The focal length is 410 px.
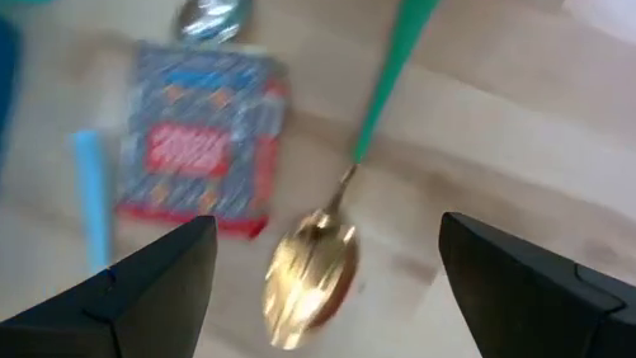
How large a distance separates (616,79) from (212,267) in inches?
7.69

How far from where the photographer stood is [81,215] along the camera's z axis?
0.781 feet

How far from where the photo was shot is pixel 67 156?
9.34 inches

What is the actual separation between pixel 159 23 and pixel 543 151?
0.21m

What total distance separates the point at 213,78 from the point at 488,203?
0.14 meters

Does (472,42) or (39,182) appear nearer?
(472,42)

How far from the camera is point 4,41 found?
8.84 inches

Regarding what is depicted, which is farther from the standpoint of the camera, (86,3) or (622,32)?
(86,3)

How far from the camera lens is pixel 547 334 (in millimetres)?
75

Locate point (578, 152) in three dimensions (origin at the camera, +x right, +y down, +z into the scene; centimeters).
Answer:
(12.0, -1.2, 19.4)

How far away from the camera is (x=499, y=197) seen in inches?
7.92

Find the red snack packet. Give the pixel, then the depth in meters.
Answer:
(202,147), 0.177 meters

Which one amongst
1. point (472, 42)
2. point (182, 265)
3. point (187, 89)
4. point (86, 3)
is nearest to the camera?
point (182, 265)

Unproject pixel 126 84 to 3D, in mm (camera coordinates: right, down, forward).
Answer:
(-110, -54, 229)

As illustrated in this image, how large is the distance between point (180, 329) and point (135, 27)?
0.657 feet

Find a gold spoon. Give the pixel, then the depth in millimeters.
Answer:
(312, 273), 192 millimeters

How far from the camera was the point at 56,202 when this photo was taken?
0.24 m

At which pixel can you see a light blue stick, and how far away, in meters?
(90, 194), 0.223 meters

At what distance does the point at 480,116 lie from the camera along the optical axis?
0.657 feet

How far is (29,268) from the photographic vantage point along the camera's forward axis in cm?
24.6
